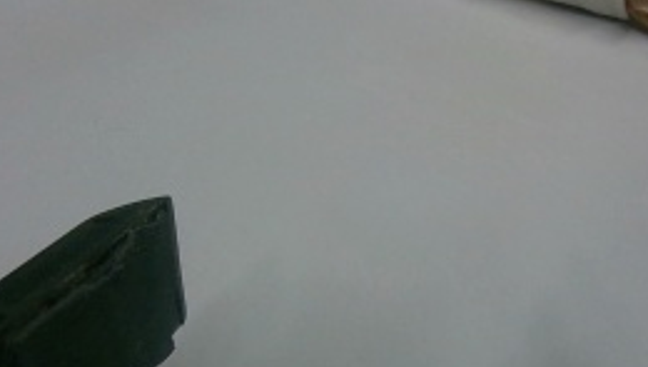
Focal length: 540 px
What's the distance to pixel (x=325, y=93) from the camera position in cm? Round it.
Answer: Approximately 23 cm
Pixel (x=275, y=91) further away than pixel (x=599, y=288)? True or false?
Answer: True
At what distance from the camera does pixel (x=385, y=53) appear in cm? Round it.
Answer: Approximately 25 cm
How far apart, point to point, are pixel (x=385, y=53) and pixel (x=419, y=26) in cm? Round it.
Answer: Approximately 3 cm
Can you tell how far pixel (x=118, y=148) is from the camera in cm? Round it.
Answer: Approximately 22 cm
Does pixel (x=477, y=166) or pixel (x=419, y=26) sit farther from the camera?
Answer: Pixel (x=419, y=26)
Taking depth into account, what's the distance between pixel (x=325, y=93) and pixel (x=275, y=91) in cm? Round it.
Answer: Approximately 2 cm
